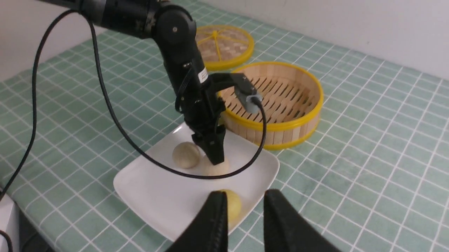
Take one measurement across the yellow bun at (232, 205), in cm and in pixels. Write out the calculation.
Physical size ≈ 4.9 cm
Opposite edges: (228, 189), (236, 218)
Size in pixels = sqrt((236 - 228)^2 + (218 - 189)^2) = 30 px
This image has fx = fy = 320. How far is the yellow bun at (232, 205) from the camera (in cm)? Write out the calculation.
Distance = focal length * physical size / size in pixels = 320 * 4.9 / 30 = 52.3 cm
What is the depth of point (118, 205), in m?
0.560
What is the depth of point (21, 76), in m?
0.892
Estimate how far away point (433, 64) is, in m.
0.795
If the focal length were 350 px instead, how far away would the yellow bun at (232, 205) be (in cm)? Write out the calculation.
Distance = focal length * physical size / size in pixels = 350 * 4.9 / 30 = 57.2 cm
